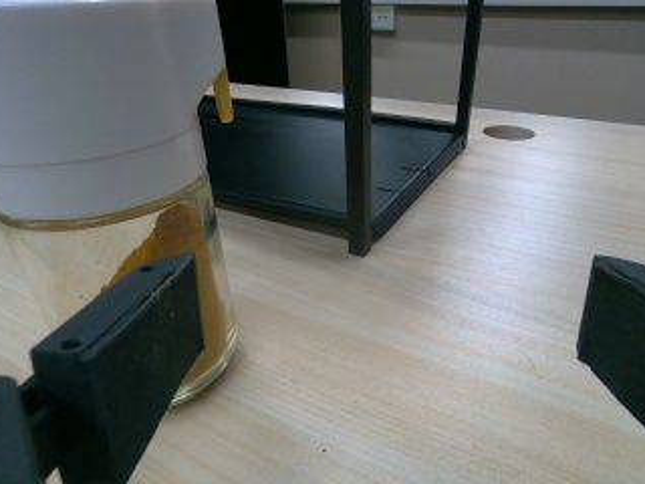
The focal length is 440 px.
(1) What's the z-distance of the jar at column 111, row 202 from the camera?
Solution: That's 0.144 meters.
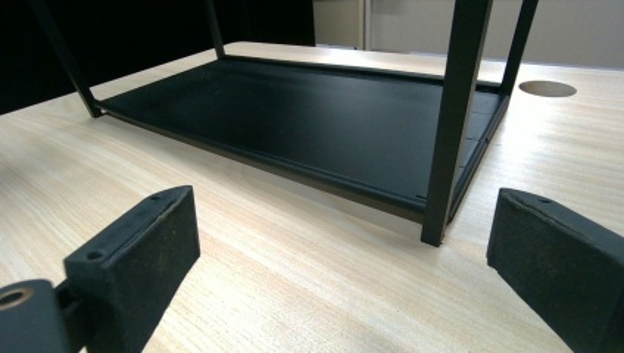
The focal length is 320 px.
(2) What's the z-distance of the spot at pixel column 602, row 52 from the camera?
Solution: That's 1.062 meters.
